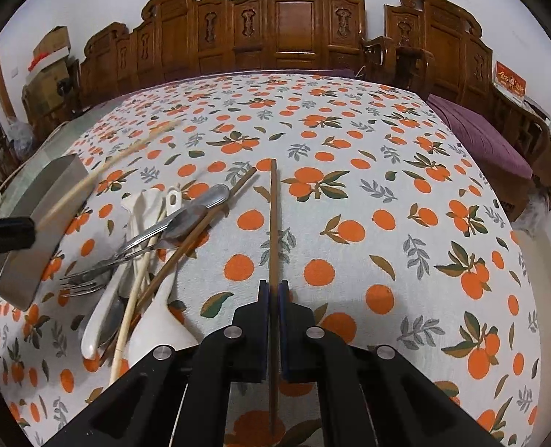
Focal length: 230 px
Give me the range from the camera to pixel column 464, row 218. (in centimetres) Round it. 17 centimetres.
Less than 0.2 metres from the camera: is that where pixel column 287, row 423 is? Yes.
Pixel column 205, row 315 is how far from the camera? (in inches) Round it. 5 inches.
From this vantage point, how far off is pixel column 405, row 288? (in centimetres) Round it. 13 centimetres.
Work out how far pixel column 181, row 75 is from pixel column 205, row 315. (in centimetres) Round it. 141 centimetres.
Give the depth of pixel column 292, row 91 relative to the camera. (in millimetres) 383 millimetres.
